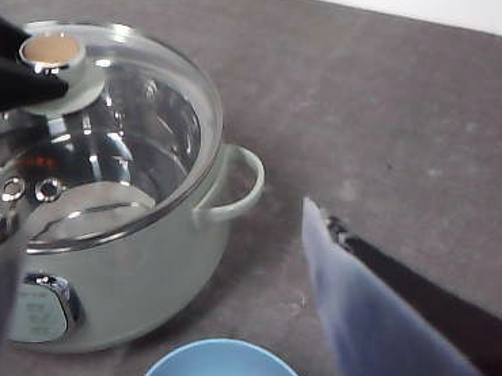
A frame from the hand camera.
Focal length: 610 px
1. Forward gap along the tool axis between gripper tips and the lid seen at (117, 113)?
0.398 meters.
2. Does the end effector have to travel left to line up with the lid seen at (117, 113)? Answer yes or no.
Yes.
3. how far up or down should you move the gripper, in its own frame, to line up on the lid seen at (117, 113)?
0.129 meters down.
